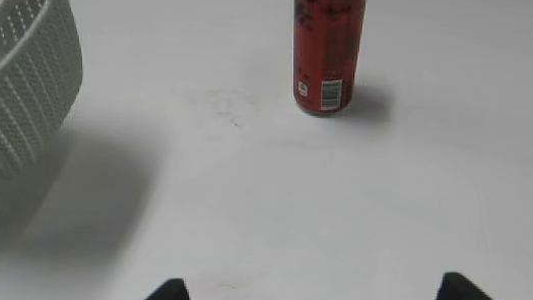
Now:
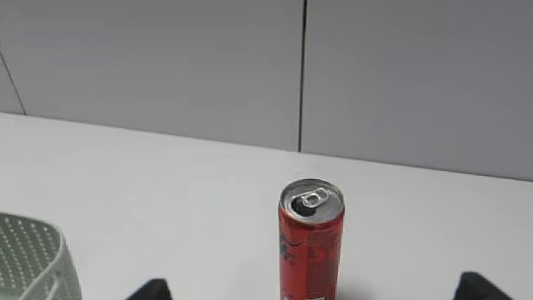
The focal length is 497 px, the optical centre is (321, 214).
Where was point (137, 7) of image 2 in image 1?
out of view
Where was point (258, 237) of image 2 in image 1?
[270, 33]
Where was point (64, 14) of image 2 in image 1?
out of view
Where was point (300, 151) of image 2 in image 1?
out of view
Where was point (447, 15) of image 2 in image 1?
out of view
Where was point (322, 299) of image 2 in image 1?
[340, 82]
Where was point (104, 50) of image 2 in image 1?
out of view
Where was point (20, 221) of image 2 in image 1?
out of view
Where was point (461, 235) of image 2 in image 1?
[493, 40]
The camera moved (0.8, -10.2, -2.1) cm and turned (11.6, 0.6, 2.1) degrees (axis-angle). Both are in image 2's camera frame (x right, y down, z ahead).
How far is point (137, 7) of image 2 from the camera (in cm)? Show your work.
Same point in image 1: out of view, so can't triangulate
Depth by eye: about 57.9 cm
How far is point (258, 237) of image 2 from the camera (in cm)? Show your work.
Same point in image 1: (270, 33)
Lens distortion: small
Corrected for the turn = (270, 33) rotated by (-11.6, -0.6, -2.1) degrees = (263, 142)
Disparity in y = 142 - 237 = -95 px
Pixels from centre = 142 - 214 = -72 px
Depth = (focal length * move down - pixels from centre * move ahead) / disparity = (497 * (-10.2) - (-72) * (-2.1)) / (-95) = (-5069.4 - 151.2) / (-95) = -5220.6 / (-95) = 55.0 cm
